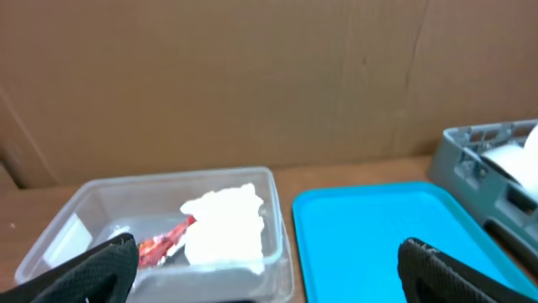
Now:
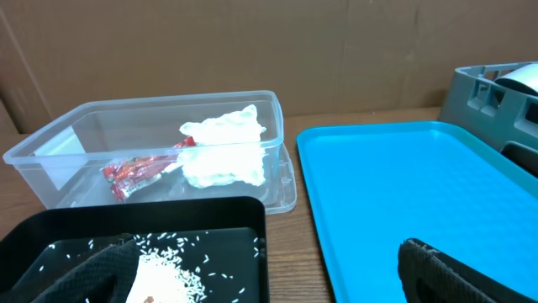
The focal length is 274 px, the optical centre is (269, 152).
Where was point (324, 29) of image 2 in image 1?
[319, 93]
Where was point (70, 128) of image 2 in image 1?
[73, 215]
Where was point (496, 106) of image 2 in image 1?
[479, 179]
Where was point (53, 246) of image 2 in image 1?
out of view
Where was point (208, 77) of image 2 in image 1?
[205, 135]
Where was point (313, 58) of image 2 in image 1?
[307, 117]
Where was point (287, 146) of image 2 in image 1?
[284, 213]
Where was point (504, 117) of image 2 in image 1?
[487, 194]
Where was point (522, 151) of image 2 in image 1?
[501, 228]
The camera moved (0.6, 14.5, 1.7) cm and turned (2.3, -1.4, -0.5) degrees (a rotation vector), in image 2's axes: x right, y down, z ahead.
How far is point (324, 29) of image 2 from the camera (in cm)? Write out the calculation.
In image 1: (319, 93)
Lens distortion: small
Corrected for the turn = (319, 93) rotated by (-2.3, 1.4, 0.5) degrees = (326, 105)
Parallax in y = 105 - 29 = 76 px
Pixels from centre = 105 - 152 = -47 px
Depth = (focal length × move down - pixels from centre × move ahead) / parallax = (274 × 14.5 - (-47) × 1.7) / 76 = (3973 - (-79.9)) / 76 = 4052.9 / 76 = 53.3 cm
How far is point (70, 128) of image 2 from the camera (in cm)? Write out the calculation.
In image 1: (73, 215)
Lens distortion: small
Corrected for the turn = (73, 215) rotated by (-2.3, 1.4, 0.5) degrees = (81, 224)
Parallax in y = 224 - 128 = 96 px
Pixels from centre = 224 - 152 = 72 px
Depth = (focal length × move down - pixels from centre × move ahead) / parallax = (274 × 14.5 - 72 × 1.7) / 96 = (3973 - 122.4) / 96 = 3850.6 / 96 = 40.1 cm
